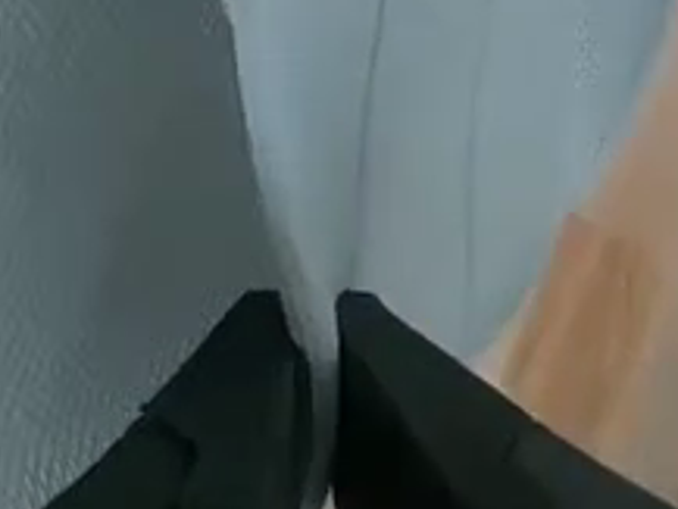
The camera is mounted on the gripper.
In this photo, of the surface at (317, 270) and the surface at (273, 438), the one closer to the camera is the surface at (273, 438).
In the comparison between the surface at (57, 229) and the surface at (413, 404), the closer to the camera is the surface at (413, 404).
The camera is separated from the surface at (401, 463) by 0.074 m.
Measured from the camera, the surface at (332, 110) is 0.098 m away.
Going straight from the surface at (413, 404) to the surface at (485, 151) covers 0.055 m.
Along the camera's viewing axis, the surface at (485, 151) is 0.127 m out.
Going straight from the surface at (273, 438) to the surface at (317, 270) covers 0.027 m.
